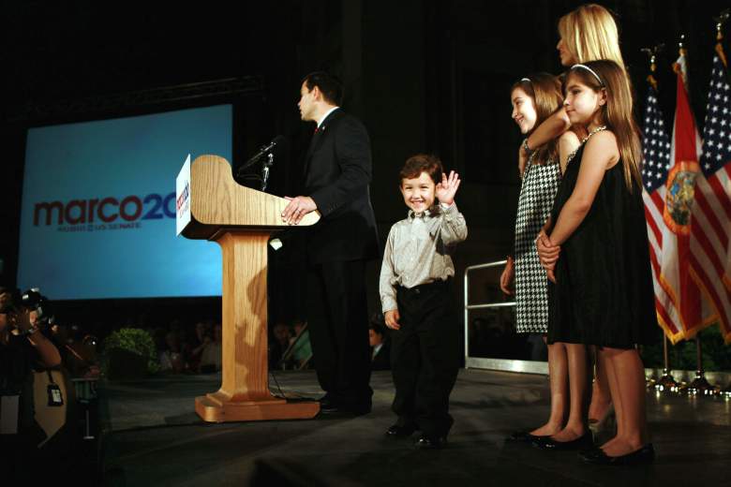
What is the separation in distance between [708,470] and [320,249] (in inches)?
65.1

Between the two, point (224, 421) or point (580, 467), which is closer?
point (580, 467)

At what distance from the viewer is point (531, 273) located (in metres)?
2.41

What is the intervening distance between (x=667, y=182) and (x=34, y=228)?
26.9 ft

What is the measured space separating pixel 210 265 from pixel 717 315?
604cm

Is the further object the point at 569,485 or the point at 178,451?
the point at 178,451

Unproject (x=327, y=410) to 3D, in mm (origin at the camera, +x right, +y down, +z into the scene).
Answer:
(-151, 664, 2682)

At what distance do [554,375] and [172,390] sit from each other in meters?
2.32

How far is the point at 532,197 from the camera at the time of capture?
2402mm

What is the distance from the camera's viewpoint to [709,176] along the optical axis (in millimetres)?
4801

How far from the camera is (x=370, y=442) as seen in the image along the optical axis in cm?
203

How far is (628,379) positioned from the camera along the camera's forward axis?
5.89 feet

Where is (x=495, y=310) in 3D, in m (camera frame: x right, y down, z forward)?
(1.85, 0.96, 9.64)

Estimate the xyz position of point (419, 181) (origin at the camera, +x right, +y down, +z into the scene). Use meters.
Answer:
(0.18, -0.20, 2.22)

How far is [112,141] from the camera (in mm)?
9250

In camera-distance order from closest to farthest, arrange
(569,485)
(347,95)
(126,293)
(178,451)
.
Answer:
(569,485)
(178,451)
(126,293)
(347,95)

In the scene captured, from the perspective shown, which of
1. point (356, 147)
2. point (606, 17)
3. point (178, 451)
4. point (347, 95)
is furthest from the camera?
point (347, 95)

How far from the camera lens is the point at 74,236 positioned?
928 cm

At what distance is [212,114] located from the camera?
909 centimetres

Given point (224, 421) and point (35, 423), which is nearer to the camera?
point (224, 421)

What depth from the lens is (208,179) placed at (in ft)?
7.99

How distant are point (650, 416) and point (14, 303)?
3.18 m

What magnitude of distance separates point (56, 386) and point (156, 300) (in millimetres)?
5996
